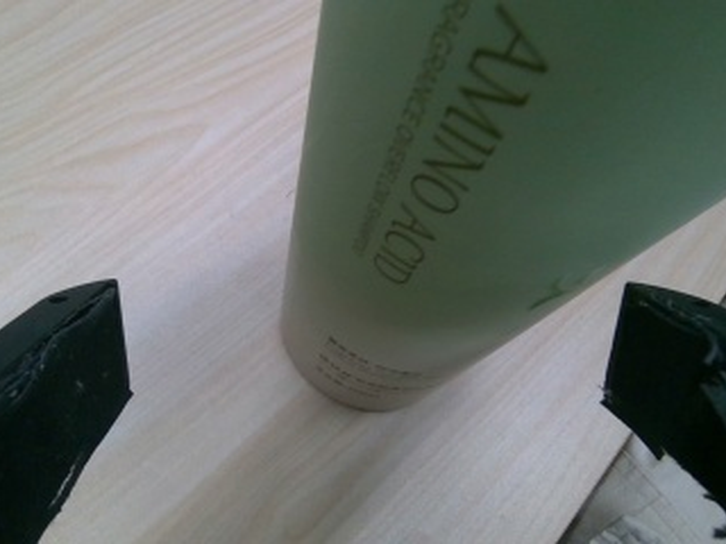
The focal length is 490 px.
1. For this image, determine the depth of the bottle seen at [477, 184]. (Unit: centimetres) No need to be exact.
8
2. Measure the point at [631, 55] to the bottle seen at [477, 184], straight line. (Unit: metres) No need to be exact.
0.03
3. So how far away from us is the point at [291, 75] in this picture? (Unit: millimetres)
270
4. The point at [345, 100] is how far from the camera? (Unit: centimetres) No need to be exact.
8
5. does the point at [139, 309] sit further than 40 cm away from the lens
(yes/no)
No
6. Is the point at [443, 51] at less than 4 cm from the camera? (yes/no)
No
